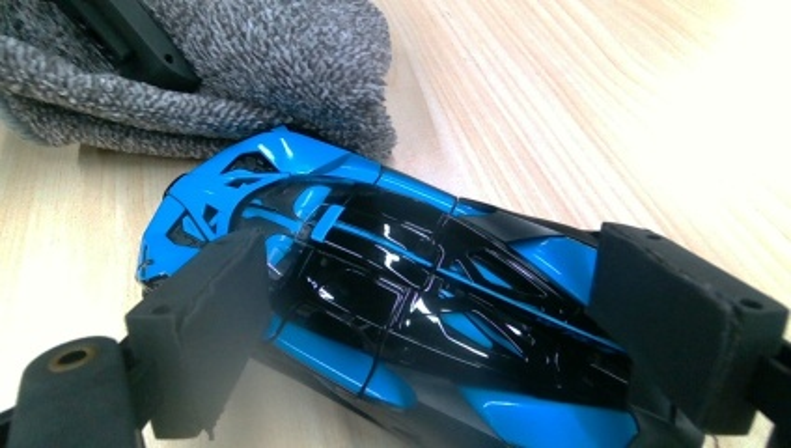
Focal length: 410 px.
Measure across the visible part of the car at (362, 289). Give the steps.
Actual size ≈ 11.6 cm
Edge pixels: (153, 218), (628, 379)
Size in the image = √((628 − 153)² + (379 − 218)²) = 502 px
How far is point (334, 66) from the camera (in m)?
0.124
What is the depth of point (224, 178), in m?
0.112
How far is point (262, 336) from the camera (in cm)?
8.4
